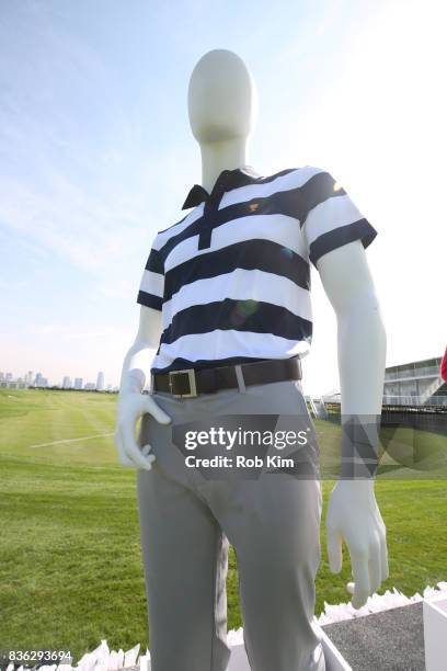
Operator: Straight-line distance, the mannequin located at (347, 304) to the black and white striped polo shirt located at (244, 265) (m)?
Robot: Looks like 0.220 meters.
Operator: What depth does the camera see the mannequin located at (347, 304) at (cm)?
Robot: I'd say 85.4 centimeters.
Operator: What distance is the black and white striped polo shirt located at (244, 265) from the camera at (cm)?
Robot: Looks like 91.3 centimeters.
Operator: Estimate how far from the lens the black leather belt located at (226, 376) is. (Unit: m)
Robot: Around 0.847 meters.
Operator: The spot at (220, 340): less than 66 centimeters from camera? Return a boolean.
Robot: false
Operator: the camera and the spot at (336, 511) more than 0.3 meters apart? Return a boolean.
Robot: true
